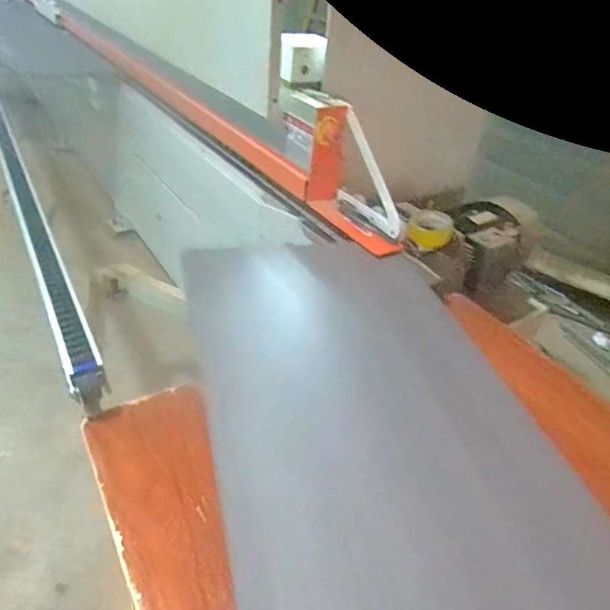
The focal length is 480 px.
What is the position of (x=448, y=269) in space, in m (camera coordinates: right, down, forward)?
(0.335, -0.084, 1.131)

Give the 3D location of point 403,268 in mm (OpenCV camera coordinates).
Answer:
(190, -71, 934)

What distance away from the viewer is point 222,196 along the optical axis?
6.122 feet

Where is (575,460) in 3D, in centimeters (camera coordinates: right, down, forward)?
(46.1, 26.5, 82.1)

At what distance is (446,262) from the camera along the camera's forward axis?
1124mm

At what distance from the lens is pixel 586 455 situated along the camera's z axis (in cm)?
80.9

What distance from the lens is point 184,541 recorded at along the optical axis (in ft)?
1.833

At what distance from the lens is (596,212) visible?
2.105 m

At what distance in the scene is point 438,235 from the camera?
109.4 cm

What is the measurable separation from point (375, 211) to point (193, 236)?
1.068 meters

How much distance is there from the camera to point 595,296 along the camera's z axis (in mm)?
2130

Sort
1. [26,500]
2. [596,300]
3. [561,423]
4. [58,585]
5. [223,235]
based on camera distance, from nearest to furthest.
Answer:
1. [561,423]
2. [58,585]
3. [26,500]
4. [223,235]
5. [596,300]

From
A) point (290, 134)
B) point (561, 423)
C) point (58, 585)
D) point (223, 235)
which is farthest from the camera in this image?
point (223, 235)

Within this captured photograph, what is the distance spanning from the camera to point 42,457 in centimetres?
143.7

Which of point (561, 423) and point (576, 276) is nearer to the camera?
point (561, 423)

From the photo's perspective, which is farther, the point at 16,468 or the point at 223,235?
the point at 223,235

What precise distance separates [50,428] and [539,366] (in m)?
1.376

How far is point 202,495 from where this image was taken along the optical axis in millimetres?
600

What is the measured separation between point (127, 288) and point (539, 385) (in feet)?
3.942

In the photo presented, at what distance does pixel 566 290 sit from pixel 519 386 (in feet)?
5.086

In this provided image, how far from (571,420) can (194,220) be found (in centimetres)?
147.8

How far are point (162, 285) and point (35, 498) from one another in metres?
0.725
